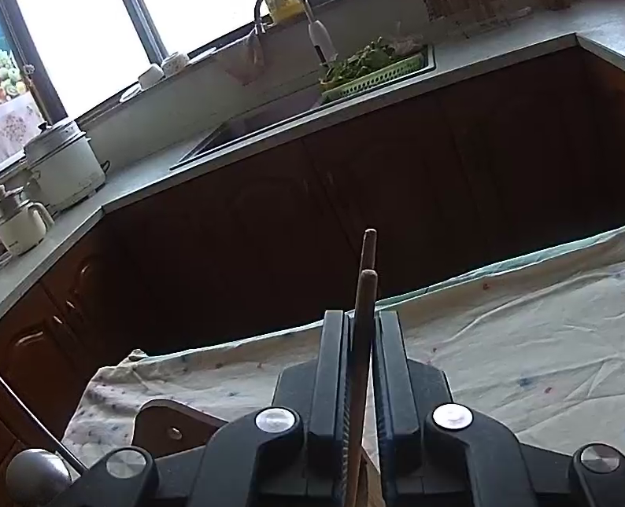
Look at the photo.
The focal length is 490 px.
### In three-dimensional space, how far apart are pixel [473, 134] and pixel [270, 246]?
636 mm

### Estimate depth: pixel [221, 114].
1774 mm

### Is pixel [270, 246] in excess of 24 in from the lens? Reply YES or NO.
YES

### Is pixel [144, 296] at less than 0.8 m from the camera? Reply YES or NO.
NO

